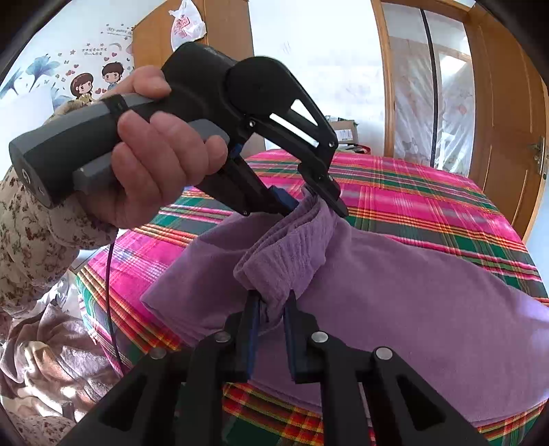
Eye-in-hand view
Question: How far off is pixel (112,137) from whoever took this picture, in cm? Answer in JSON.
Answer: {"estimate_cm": 8.8}

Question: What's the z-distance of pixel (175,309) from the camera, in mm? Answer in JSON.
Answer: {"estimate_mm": 181}

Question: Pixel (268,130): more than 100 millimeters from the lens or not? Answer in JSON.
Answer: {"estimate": true}

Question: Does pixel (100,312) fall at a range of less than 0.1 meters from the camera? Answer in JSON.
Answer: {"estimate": false}

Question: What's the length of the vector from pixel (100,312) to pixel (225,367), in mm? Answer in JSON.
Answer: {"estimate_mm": 257}

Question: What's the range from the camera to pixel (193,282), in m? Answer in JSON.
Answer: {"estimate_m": 0.198}

